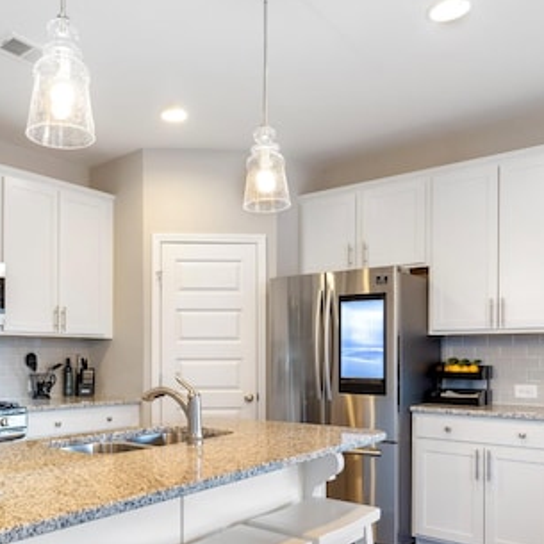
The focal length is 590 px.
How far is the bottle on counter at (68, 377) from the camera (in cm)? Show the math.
Opposite edges: (69, 356), (68, 397)
Real size: about 31.2 cm
Size in pixels = sqrt((69 - 68)^2 + (397 - 356)^2) = 41 px
Depth = focal length * real size / size in pixels = 590 * 31.2 / 41 = 449.0 cm
